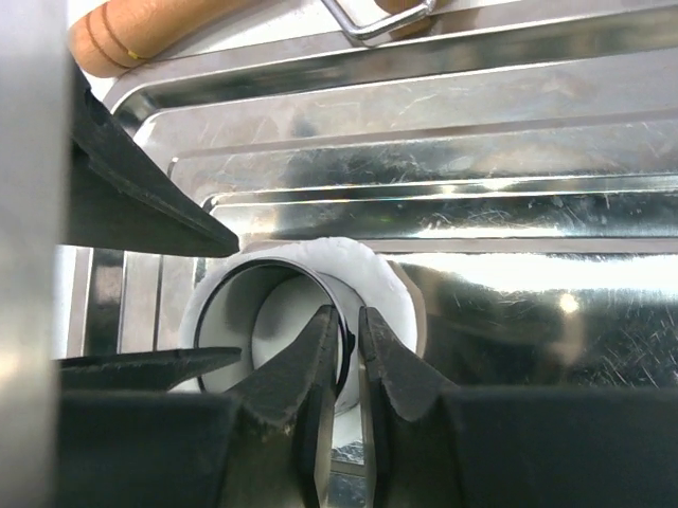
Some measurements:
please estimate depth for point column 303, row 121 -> I'd say 0.197 metres.
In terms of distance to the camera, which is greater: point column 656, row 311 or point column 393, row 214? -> I'd go with point column 393, row 214.
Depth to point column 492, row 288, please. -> Approximately 0.162 metres.
